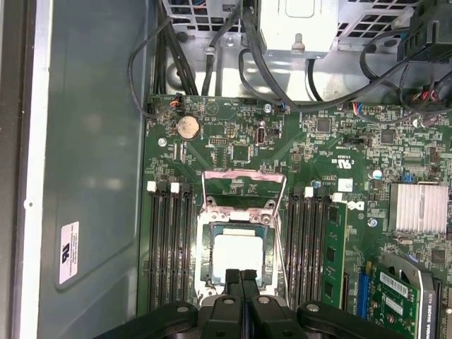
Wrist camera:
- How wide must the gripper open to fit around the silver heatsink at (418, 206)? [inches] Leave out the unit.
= 2.0
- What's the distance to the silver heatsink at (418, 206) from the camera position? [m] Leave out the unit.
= 0.242
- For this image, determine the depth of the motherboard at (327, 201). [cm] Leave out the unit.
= 24.6
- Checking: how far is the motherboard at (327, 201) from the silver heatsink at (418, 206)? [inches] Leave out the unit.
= 3.1
